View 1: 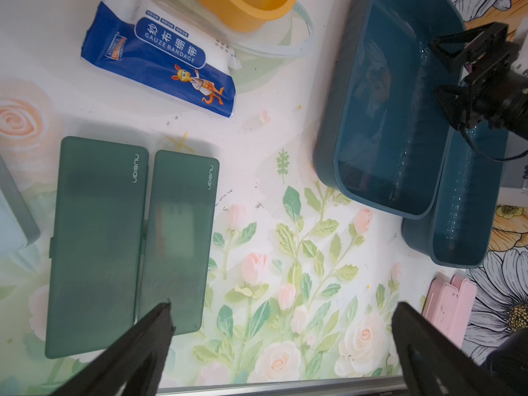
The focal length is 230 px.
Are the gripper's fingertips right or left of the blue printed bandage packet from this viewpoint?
right
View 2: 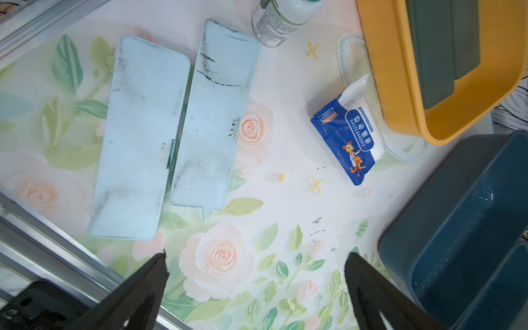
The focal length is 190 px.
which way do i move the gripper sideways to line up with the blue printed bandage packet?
right
